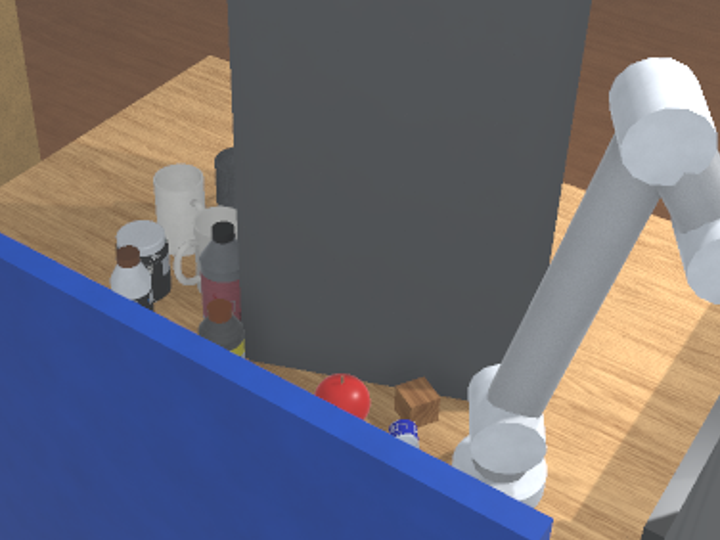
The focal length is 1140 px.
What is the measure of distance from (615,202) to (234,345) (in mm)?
534

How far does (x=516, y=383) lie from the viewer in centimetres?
120.2

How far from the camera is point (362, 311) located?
54.30 inches

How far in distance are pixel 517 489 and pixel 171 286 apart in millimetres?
561

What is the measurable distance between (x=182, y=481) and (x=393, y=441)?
7.97 inches

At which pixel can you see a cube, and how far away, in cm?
(418, 403), 137.4 cm

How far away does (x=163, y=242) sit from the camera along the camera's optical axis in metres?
1.51

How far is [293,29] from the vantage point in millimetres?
1157

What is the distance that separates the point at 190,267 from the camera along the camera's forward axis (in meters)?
1.62

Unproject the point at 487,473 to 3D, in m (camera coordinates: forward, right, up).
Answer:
(1.290, 0.139, -0.224)

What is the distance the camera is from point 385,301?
1362 millimetres

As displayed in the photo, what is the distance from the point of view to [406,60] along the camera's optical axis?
45.37 inches

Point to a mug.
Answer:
(179, 203)

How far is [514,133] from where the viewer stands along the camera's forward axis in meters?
1.18

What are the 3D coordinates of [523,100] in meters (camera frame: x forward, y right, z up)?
(1.154, 0.165, 0.171)
